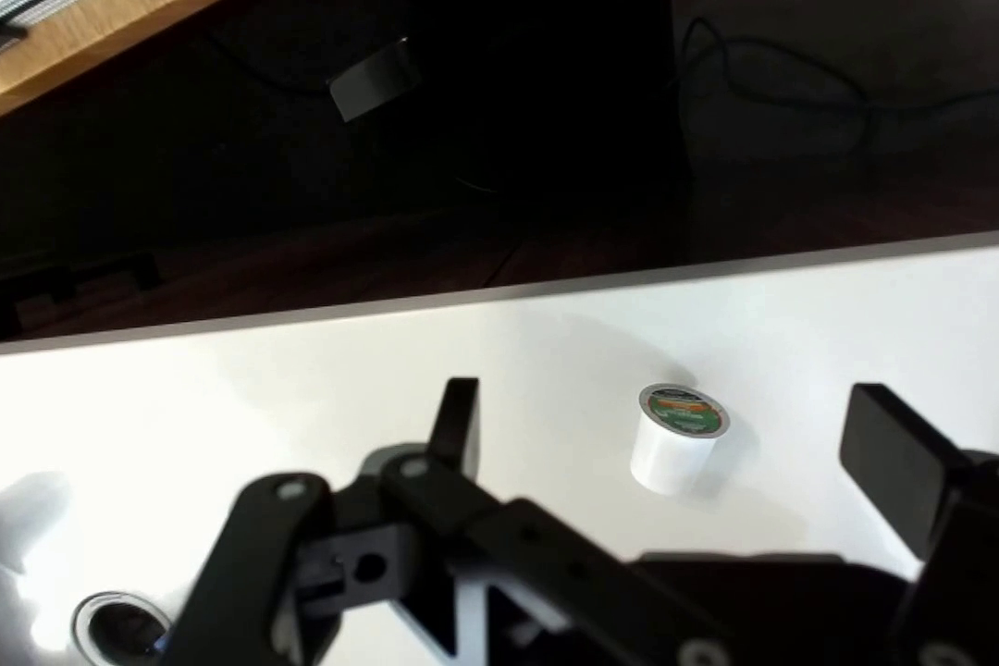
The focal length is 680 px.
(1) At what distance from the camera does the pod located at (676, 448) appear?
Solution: 34.9 cm.
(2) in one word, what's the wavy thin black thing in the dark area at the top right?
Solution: cable
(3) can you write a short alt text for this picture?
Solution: a coffee pod sits on a white table between the black jaws of a robot gripper.
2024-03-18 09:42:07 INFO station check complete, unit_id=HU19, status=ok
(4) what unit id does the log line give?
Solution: the unit id in the log is HU19.
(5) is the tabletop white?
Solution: yes, it's white
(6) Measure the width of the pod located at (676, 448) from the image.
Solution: 4.2 cm.
